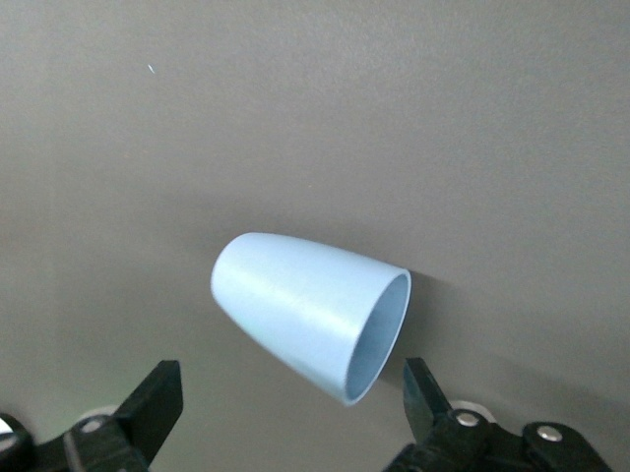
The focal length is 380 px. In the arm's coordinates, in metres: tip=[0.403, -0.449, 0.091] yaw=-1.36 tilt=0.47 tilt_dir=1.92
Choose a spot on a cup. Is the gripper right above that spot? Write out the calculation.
Cup: pixel (325, 307)
Where the gripper would land: (315, 363)
Error right in the image ≈ 0.003 m
Error up in the image ≈ 0.026 m
Image right, in the arm's axes = (cos(yaw), sin(yaw)) = (cos(-1.36), sin(-1.36)) = (0.209, -0.978)
Image up, in the arm's axes = (-sin(yaw), cos(yaw)) = (0.978, 0.209)
Move = error right × image right + error up × image up = 0.003 × (0.209, -0.978) + 0.026 × (0.978, 0.209) = (0.026, 0.002) m
New position = tip + move = (0.403, -0.449) + (0.026, 0.002) = (0.429, -0.447) m
Distance to move = √(0.026² + 0.002²) = 0.026 m
Lined up (within 0.02 m)? 0.026 ≥ 0.02, so no
